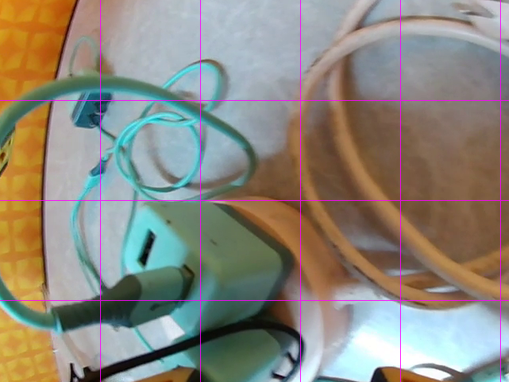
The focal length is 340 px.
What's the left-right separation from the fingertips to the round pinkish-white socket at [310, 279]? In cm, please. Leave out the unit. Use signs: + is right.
0.6
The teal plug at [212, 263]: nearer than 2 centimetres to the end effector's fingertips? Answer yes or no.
no
